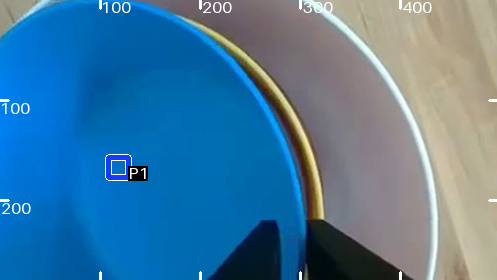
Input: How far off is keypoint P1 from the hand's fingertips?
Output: about 76 mm
